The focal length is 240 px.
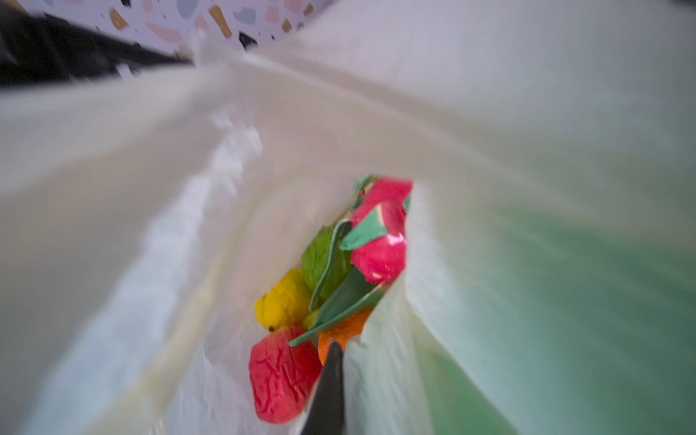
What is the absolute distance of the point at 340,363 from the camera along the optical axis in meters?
0.080

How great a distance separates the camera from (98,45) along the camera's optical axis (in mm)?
105

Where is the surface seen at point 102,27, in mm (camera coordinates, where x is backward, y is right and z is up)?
(-396, -393, 286)

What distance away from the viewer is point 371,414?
0.202 ft

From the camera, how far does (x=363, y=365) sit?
0.082 m

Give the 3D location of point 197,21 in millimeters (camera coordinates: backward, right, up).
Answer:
(-458, -274, 341)

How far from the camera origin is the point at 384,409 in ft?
0.244

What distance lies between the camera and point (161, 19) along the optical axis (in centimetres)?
42.9

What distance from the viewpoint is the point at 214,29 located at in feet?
1.570

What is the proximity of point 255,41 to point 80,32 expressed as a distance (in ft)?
1.684

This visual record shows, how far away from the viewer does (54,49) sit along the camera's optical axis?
95 millimetres

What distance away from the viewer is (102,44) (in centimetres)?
10.6

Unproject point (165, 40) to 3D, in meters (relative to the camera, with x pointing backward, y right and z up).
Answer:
(-0.445, -0.324, 0.299)
